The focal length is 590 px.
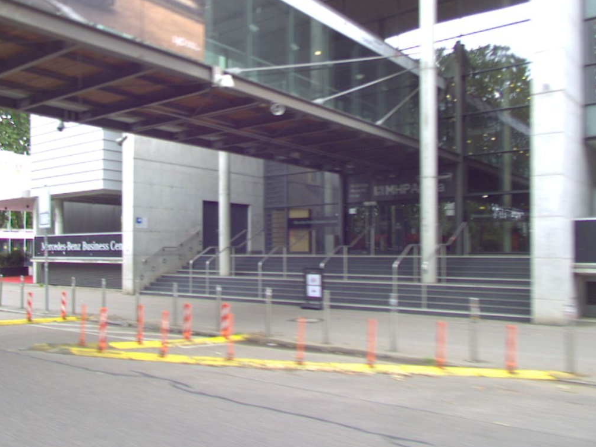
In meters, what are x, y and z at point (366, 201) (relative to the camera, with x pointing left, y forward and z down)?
(-2.82, 25.64, -0.88)

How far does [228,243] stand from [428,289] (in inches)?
300

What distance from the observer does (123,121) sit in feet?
51.9

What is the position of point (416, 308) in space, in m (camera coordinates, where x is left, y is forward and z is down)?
(-3.09, 16.28, 2.19)

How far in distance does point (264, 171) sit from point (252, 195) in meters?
1.47

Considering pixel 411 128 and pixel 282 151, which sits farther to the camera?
pixel 411 128

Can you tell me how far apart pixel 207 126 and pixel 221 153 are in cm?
613

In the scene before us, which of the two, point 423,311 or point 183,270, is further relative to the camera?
point 183,270

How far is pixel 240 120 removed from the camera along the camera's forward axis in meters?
16.2

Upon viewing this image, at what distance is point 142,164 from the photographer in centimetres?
2232

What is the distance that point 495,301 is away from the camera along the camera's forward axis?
50.6 feet

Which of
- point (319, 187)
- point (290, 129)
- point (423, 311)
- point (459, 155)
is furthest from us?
point (319, 187)

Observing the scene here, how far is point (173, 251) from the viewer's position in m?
23.5

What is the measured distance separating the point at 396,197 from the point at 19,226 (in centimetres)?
4735

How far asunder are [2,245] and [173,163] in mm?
36941

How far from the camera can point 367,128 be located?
1716cm

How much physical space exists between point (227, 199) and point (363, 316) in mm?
7837

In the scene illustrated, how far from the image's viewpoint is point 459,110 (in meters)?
23.4

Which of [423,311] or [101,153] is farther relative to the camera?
[101,153]

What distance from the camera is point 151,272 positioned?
2250cm

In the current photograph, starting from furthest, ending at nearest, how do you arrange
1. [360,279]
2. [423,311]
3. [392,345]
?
[360,279] → [423,311] → [392,345]

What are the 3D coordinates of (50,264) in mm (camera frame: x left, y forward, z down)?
(11821, 27068, 1897)

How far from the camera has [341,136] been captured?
18.3m
